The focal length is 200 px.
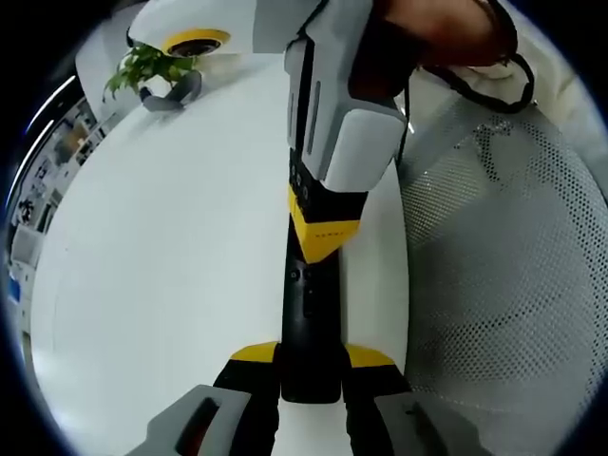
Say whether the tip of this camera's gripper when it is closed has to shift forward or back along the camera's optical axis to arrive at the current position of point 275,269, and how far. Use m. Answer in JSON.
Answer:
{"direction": "forward", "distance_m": 0.028}

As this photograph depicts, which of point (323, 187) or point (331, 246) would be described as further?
point (331, 246)

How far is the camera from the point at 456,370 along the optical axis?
0.319ft

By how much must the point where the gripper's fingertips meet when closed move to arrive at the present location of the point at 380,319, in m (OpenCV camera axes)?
(0.051, 0.005, 0.009)

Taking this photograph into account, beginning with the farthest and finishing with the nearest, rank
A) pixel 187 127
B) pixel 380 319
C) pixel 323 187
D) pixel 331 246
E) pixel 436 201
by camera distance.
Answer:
1. pixel 187 127
2. pixel 436 201
3. pixel 380 319
4. pixel 331 246
5. pixel 323 187

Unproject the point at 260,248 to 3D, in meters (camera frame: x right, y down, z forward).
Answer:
(-0.044, 0.004, 0.161)

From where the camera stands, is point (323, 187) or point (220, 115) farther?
point (220, 115)

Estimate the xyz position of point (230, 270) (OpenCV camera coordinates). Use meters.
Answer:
(-0.068, 0.022, 0.153)

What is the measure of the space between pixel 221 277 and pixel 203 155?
0.181 metres

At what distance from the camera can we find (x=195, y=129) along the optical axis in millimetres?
265

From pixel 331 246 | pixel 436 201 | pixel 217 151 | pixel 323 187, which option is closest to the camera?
pixel 323 187

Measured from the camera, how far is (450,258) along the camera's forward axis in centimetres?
13.4

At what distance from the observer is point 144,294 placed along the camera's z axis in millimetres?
140

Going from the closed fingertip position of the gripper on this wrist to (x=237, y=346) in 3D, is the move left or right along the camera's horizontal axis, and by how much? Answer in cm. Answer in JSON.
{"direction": "left", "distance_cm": 5.3}

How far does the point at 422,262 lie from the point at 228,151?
254 millimetres

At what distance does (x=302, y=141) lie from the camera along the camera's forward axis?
0.308ft

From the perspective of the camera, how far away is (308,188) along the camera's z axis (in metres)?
0.082

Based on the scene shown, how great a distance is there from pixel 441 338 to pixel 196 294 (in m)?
0.199

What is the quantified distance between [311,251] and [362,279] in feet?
0.187

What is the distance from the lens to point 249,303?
14.1 cm

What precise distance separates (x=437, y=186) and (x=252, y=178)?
18.7cm

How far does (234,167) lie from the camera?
207 mm

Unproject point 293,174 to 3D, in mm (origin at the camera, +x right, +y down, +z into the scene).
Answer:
(-12, -39, 108)

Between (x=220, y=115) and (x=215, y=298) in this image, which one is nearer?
(x=215, y=298)

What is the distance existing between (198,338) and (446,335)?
7.54 inches

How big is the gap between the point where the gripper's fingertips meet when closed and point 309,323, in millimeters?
3

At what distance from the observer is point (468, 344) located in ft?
0.321
